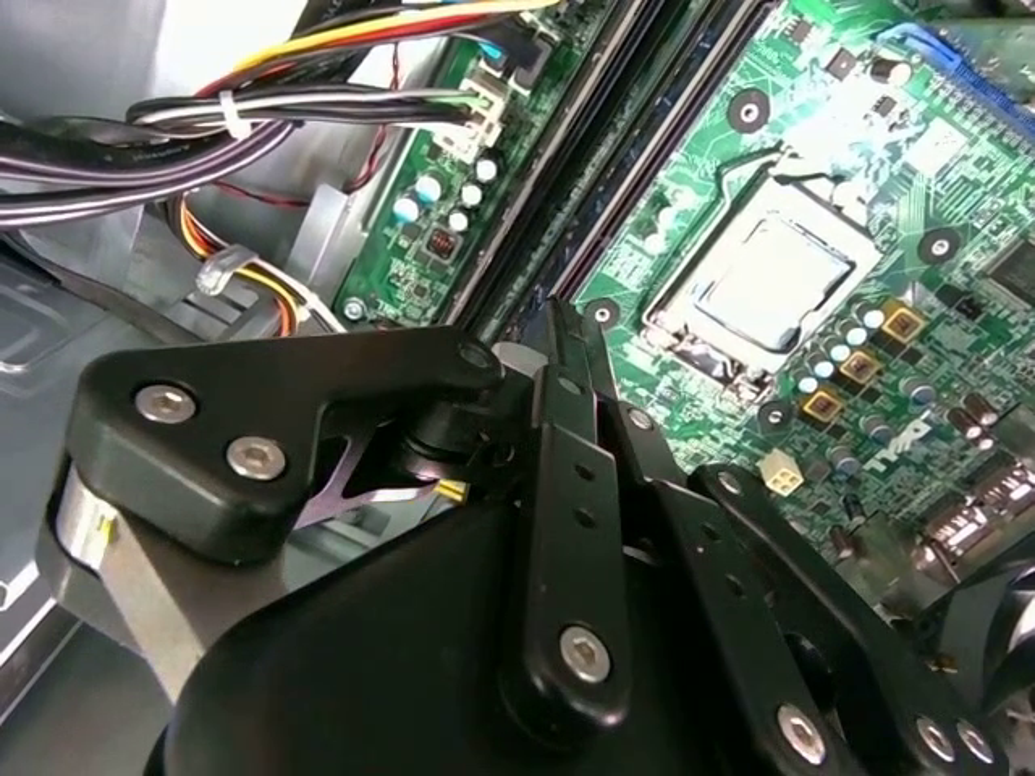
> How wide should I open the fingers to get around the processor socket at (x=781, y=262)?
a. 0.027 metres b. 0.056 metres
b.
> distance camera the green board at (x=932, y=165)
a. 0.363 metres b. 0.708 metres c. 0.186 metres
c.
